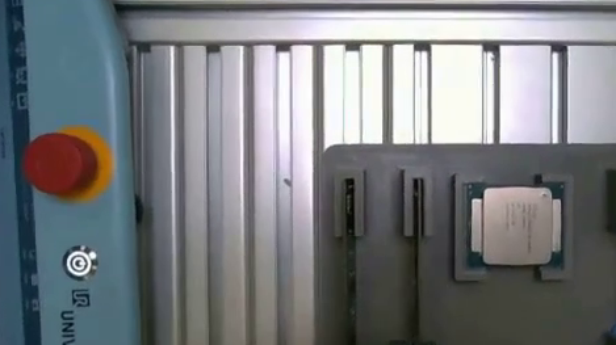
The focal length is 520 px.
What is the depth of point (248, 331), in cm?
30.1
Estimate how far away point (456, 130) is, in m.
0.298
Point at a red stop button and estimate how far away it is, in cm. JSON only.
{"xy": [58, 163], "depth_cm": 23.6}
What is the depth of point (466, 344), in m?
0.293
